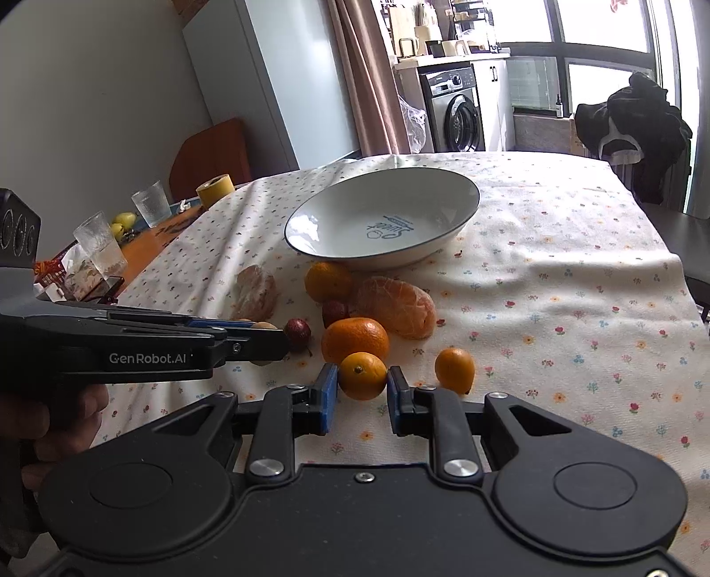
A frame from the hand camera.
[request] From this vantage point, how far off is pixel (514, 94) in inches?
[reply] 89.9 inches
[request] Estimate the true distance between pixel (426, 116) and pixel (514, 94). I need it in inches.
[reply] 57.5 inches
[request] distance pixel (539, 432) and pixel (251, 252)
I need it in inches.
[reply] 15.6 inches
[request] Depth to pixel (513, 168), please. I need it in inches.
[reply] 17.3 inches
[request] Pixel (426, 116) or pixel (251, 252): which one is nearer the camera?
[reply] Pixel (251, 252)
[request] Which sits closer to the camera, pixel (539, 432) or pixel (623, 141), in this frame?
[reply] Pixel (539, 432)
